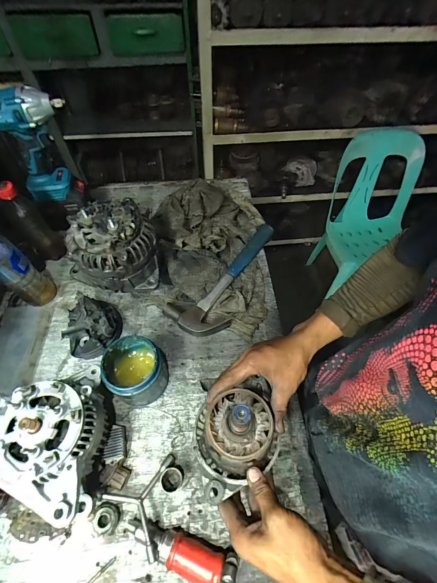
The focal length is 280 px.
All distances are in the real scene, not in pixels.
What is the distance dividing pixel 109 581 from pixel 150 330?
36.3 cm

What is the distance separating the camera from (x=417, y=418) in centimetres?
24.2

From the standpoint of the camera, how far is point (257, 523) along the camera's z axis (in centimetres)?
32.4

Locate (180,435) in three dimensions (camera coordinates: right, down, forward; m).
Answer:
(-0.062, 0.238, 0.463)

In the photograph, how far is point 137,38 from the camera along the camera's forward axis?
106.4cm

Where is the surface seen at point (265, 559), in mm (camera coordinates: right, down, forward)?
(50, 281, 294)

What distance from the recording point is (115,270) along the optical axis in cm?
49.0

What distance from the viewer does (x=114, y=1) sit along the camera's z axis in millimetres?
944

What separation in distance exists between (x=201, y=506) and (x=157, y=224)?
0.562 meters

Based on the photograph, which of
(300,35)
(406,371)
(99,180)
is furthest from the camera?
(99,180)

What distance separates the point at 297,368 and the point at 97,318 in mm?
371

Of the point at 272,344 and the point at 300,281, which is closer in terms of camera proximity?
the point at 272,344

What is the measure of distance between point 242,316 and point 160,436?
0.867 ft

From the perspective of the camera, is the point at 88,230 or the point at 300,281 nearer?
the point at 88,230

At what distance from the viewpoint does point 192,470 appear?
0.439 metres

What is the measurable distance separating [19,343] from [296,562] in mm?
551

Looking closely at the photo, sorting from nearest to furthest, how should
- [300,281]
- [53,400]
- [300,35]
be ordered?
[53,400], [300,35], [300,281]

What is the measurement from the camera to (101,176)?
61.73 inches

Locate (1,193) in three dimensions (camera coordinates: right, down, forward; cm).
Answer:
(-39.1, -17.8, 50.5)

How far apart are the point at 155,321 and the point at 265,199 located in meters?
1.134

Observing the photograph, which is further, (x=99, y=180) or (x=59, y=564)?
(x=99, y=180)

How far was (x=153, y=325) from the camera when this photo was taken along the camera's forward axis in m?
0.575

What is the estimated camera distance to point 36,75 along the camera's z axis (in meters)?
1.181
